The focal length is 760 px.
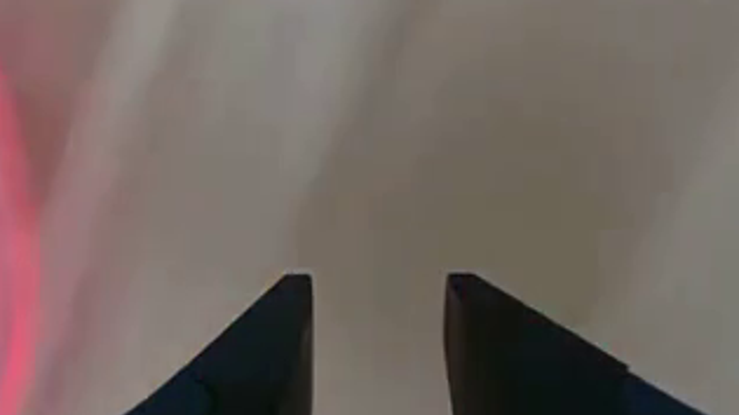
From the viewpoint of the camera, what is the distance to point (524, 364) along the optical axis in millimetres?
80

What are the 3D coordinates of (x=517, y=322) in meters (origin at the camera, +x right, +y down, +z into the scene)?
(0.017, 0.013, 0.090)

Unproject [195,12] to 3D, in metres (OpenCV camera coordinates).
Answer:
(-0.032, -0.036, 0.136)

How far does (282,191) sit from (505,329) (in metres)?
0.062

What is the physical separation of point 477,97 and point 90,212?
0.076m

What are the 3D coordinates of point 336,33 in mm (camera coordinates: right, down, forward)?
(-6, -31, 133)

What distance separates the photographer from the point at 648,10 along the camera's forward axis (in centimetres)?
12.6

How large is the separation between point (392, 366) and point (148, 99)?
6.7 cm

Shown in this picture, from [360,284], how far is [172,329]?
0.124ft

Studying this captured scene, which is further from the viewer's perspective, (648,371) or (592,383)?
(648,371)

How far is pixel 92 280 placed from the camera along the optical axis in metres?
0.145

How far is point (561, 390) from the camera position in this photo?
0.241ft

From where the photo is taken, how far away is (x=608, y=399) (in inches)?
2.83

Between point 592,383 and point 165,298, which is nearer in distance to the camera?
point 592,383

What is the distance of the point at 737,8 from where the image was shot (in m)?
0.125

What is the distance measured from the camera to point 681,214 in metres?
0.131

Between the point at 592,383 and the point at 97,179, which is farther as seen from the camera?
the point at 97,179

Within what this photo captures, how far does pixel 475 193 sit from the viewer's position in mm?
134

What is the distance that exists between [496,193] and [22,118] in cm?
9.1

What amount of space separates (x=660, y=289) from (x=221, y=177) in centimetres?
7.9

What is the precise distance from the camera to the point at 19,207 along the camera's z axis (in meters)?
0.145
